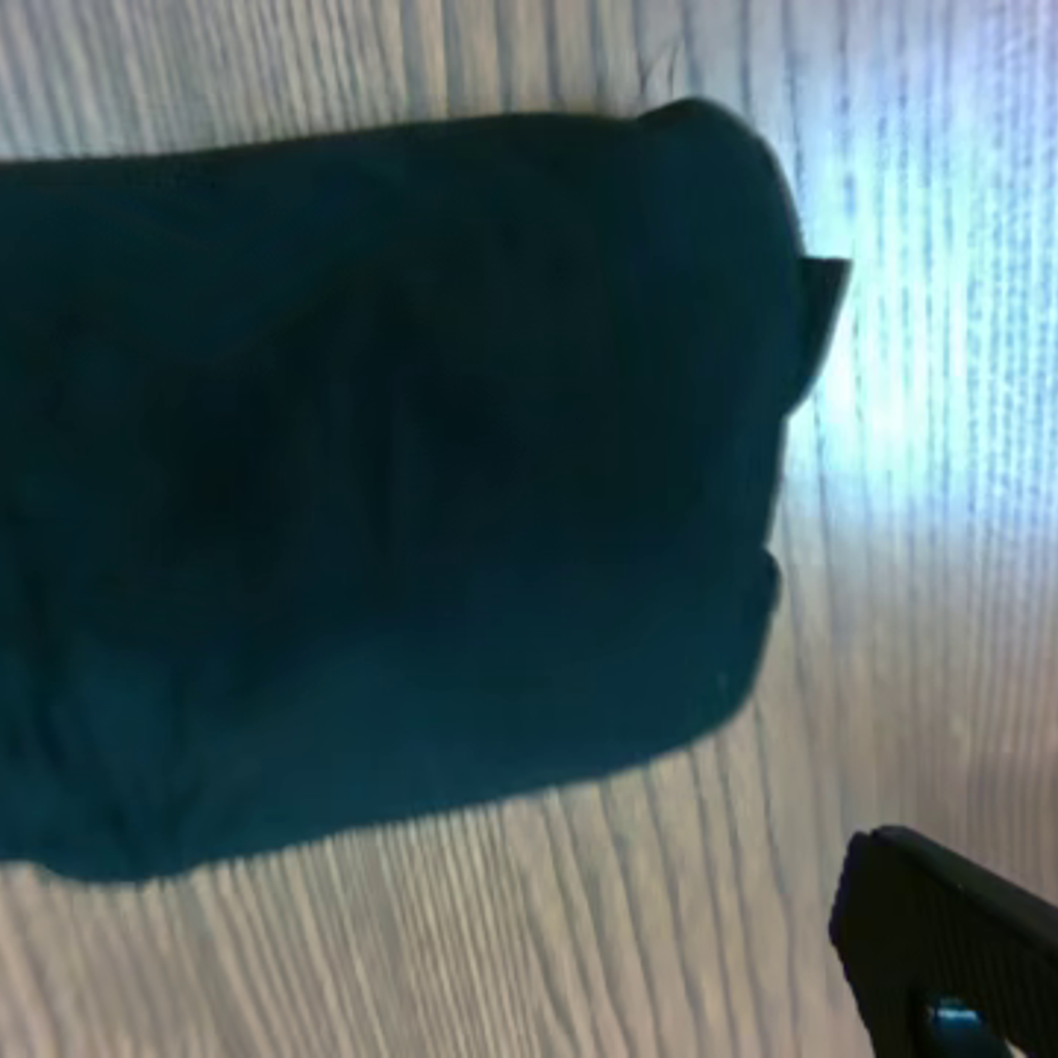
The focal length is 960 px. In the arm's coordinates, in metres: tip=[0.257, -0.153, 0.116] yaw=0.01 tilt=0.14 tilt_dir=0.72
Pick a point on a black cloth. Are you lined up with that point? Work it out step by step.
Black cloth: pixel (295, 465)
Where the gripper would land: (346, 549)
Gap right in the image ≈ -0.010 m
Gap up in the image ≈ 0.016 m
Image right, in the arm's axes = (cos(yaw), sin(yaw)) = (cos(0.01), sin(0.01)) = (1.000, 0.010)
Image up, in the arm's axes = (-sin(yaw), cos(yaw)) = (-0.010, 1.000)
Move = gap right · image right + gap up · image up = -0.010 · (1.000, 0.010) + 0.016 · (-0.010, 1.000) = (-0.010, 0.016) m
New position = tip + move = (0.257, -0.153) + (-0.010, 0.016) = (0.247, -0.137) m
Length of the move = √((-0.010)² + 0.016²) = 0.019 m
Lined up (within 0.02 m)? 0.019 < 0.02, so yes
